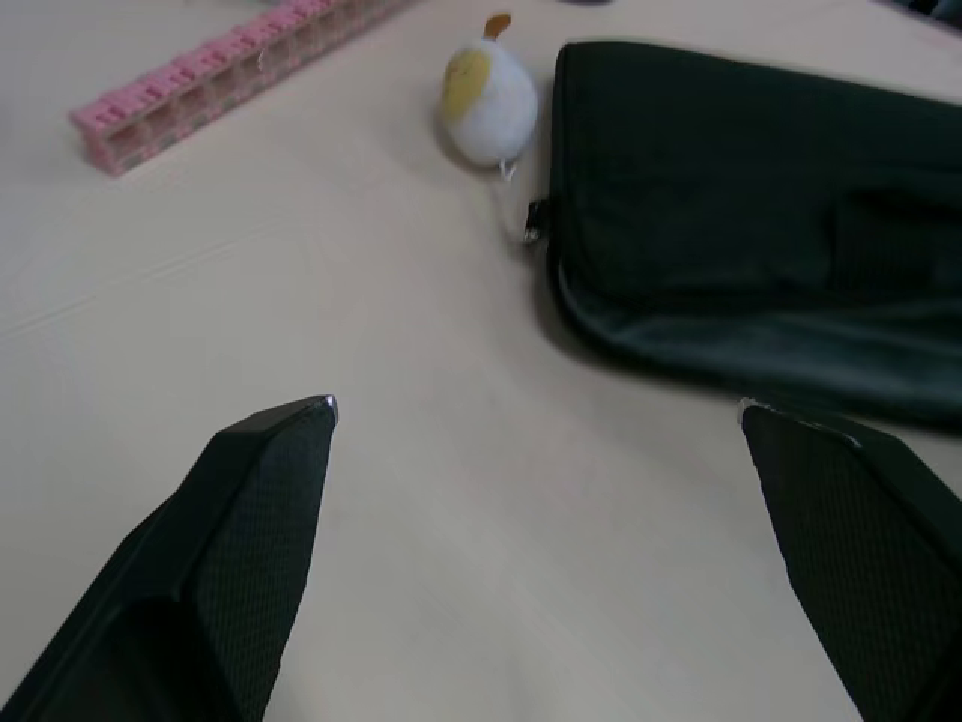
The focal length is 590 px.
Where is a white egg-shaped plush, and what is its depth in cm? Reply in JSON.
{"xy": [489, 98], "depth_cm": 35.1}
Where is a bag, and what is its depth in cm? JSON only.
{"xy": [693, 224], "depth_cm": 29.4}
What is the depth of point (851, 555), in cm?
7.2
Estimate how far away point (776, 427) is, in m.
0.092
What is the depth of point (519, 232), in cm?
33.7
